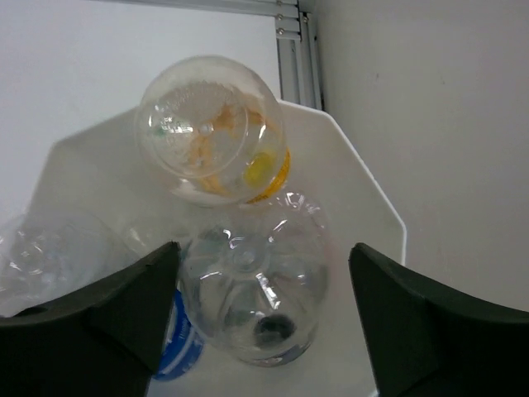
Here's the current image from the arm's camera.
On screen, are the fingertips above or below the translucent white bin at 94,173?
Below
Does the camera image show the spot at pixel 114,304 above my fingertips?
No
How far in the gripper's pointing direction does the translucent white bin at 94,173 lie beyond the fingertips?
~6 centimetres
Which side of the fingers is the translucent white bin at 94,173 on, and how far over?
Left 10 centimetres
